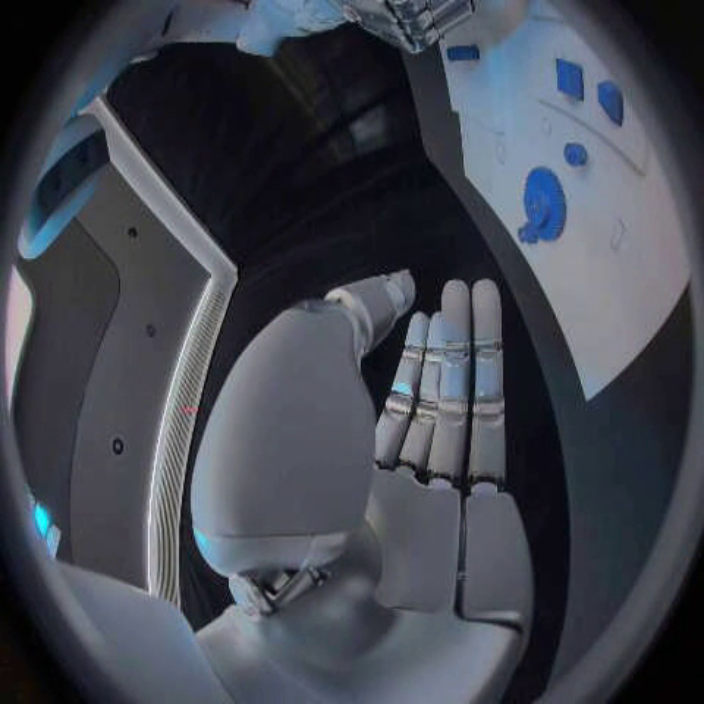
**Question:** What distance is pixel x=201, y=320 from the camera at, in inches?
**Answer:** Maybe 56.1 in.

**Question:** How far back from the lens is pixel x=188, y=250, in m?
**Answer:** It's 1.293 m away.

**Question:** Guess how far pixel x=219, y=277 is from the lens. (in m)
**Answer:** Around 1.526 m.

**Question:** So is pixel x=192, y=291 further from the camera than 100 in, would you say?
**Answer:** no

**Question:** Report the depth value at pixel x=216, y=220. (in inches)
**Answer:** I'd say 51.9 in.

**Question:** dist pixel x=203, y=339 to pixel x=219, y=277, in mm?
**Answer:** Looks like 472 mm.

